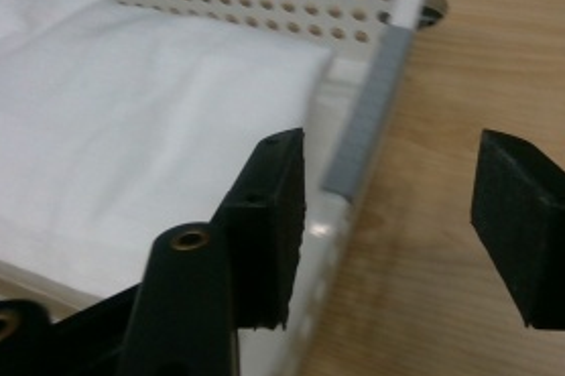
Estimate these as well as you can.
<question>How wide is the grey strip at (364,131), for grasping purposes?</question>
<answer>0.4 inches.</answer>
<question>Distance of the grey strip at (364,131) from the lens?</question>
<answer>5.9 inches.</answer>
